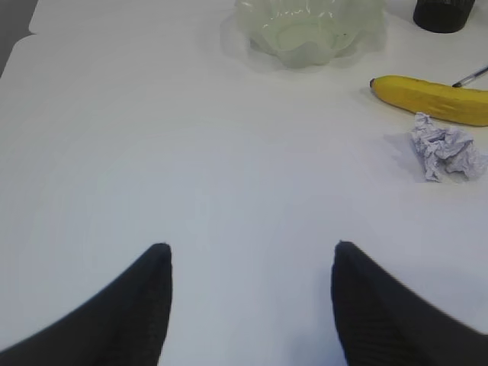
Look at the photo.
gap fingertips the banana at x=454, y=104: 416 millimeters.
